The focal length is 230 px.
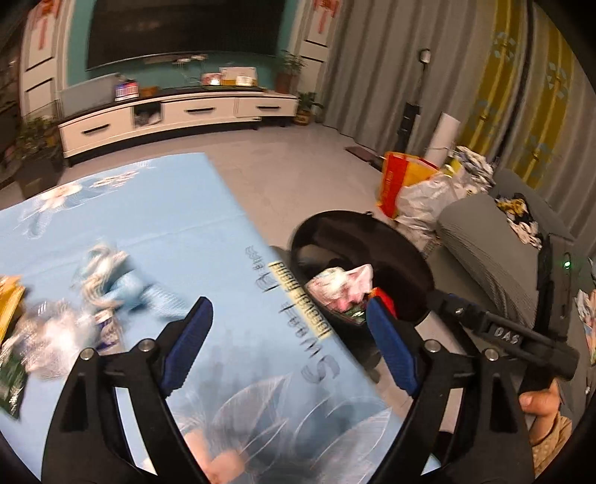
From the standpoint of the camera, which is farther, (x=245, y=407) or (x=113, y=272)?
(x=113, y=272)

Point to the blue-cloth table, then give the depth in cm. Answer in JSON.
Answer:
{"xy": [149, 223], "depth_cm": 28.2}

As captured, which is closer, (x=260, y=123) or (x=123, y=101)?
(x=123, y=101)

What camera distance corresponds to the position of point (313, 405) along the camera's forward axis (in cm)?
16.2

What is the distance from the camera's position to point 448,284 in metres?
0.629

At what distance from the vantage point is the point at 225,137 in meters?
1.628

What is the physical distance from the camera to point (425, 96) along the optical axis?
1.329 metres

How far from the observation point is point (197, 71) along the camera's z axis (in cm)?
142.1

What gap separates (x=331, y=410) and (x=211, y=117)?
1896 millimetres

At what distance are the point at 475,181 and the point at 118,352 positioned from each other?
1.402m

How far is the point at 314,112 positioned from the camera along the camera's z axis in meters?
2.314

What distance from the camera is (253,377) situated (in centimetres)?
17.4

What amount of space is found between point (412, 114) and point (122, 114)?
2.073 meters

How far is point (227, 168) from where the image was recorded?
1271mm

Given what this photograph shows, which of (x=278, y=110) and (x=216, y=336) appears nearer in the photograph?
(x=216, y=336)

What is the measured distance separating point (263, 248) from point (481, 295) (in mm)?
695

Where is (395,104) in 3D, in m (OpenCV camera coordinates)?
(0.949, -1.204, 1.634)

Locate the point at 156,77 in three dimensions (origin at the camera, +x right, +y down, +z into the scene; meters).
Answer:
(-1.060, -1.292, 1.260)
